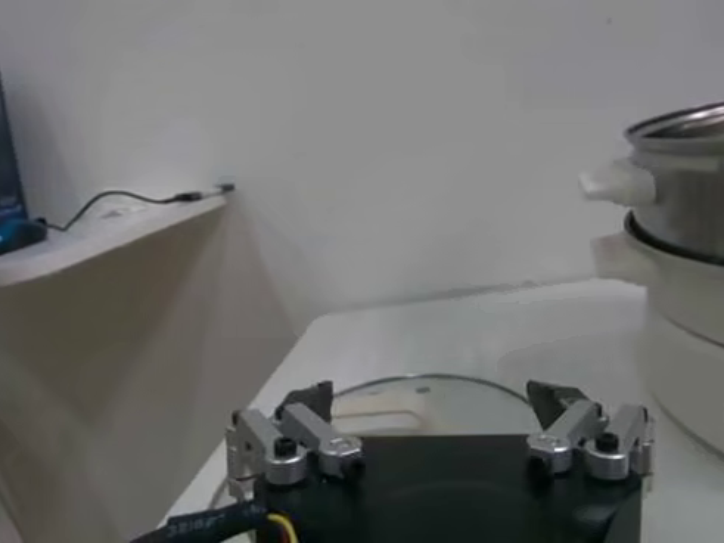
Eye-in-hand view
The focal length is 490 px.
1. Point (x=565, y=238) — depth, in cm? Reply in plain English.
About 64.8 centimeters from the camera.
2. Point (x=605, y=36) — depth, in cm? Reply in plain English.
About 56.1 centimeters from the camera.
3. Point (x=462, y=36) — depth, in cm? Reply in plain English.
About 60.1 centimeters from the camera.
